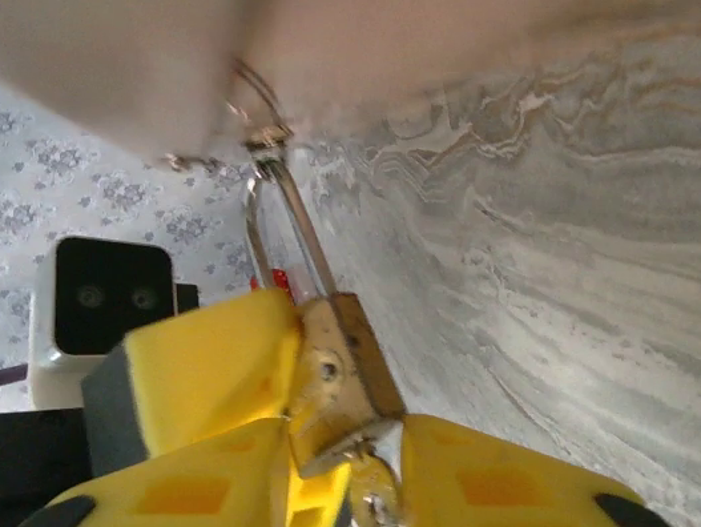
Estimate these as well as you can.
**Question:** Going by depth from the camera, is the surface at (510, 128) the nearer one relative to the key at (371, 509)? (Y/N)
**Answer:** N

**Question:** Distance of the key at (371, 509) relative to the padlock at (343, 373), in centimetres?
**Answer:** It's about 3 cm.

**Question:** Distance, the surface at (198, 214) to the surface at (403, 309), in centimetres?
**Answer:** That's roughly 50 cm.

**Question:** Compute the norm of the vector from the surface at (321, 156) to the surface at (153, 363). Measure in centimetres.
**Answer:** They're about 21 cm apart.

